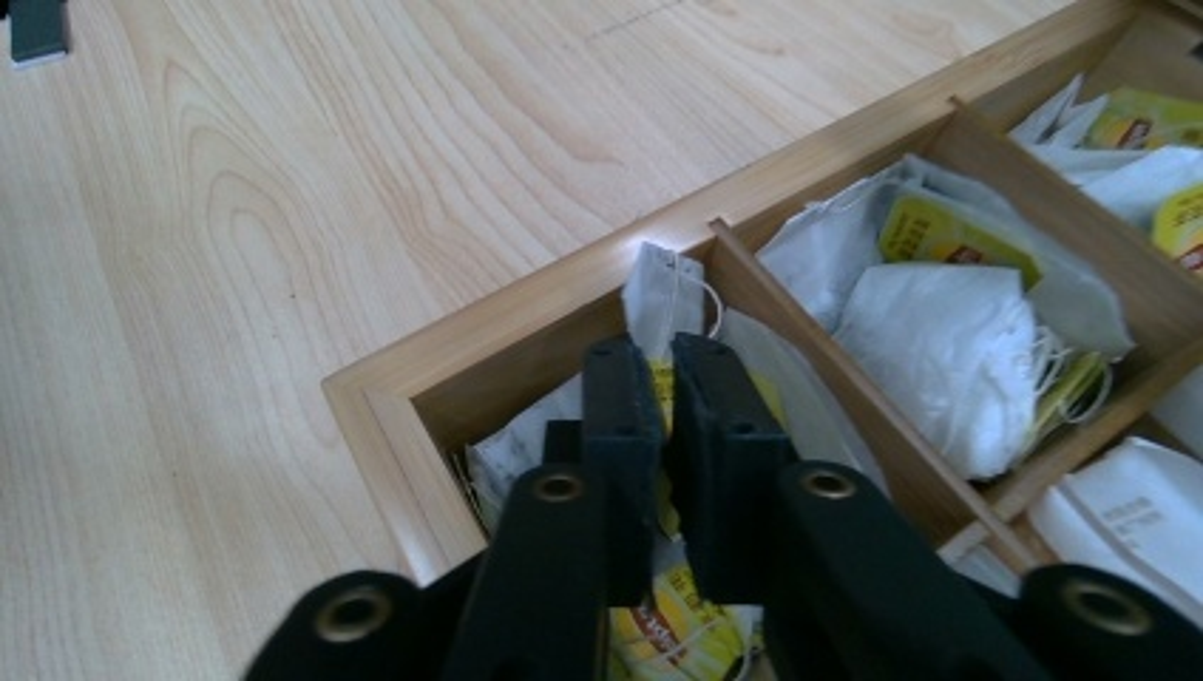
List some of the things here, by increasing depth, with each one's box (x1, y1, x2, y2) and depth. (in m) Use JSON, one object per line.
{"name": "black plastic object", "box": [1013, 565, 1203, 681], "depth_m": 0.059}
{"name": "black plastic object", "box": [766, 463, 1050, 681], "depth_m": 0.060}
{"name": "black plastic object", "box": [443, 465, 607, 681], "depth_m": 0.062}
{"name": "black plastic object", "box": [247, 556, 479, 681], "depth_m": 0.065}
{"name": "black plastic object", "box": [664, 335, 797, 604], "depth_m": 0.086}
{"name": "black plastic object", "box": [582, 338, 664, 607], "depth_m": 0.091}
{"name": "wooden compartment box", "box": [326, 0, 1203, 582], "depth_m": 0.107}
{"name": "white plastic package", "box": [1030, 437, 1203, 627], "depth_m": 0.107}
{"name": "white plastic package", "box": [1152, 366, 1203, 460], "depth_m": 0.112}
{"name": "white plastic package", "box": [902, 156, 1135, 360], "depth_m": 0.120}
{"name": "white plastic package", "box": [758, 167, 897, 332], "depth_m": 0.141}
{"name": "white plastic package", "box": [1081, 148, 1203, 233], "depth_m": 0.148}
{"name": "white plastic package", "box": [1010, 74, 1109, 148], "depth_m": 0.163}

